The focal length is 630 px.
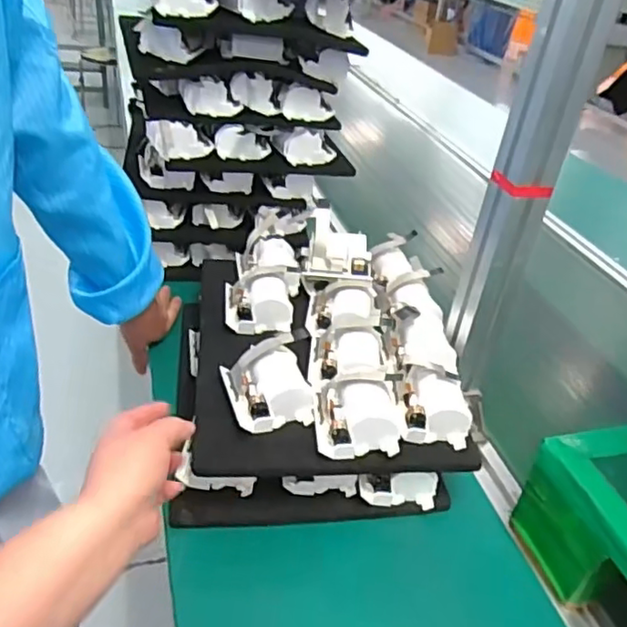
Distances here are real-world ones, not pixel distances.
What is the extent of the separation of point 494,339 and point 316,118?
0.373 m

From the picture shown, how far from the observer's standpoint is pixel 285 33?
0.762m

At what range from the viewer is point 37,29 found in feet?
1.639

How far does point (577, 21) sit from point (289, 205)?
46.5 centimetres

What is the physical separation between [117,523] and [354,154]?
1360mm

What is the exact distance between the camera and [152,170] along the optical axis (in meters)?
0.830

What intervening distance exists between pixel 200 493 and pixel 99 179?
0.305 meters

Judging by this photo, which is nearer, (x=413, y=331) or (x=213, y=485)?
(x=213, y=485)

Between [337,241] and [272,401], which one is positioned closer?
[272,401]

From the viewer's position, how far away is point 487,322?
618 millimetres

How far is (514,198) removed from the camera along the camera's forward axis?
0.548 m

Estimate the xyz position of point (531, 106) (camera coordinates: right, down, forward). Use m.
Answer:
(0.178, -0.169, 0.510)

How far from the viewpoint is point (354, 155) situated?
1.620 m

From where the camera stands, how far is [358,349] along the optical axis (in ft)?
2.047

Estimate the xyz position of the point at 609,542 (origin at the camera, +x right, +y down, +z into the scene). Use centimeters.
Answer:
(21.8, 16.9, 46.1)

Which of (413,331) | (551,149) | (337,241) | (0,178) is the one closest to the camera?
(0,178)

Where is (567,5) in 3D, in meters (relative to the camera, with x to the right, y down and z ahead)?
(0.189, -0.229, 0.465)

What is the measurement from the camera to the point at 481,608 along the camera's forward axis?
1.754 feet

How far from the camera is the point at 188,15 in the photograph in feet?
2.277

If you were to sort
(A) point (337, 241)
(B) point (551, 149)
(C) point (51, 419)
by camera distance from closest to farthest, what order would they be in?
(B) point (551, 149)
(A) point (337, 241)
(C) point (51, 419)

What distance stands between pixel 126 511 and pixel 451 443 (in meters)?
0.294

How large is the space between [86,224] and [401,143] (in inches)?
45.57

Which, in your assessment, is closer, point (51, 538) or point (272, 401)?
point (51, 538)
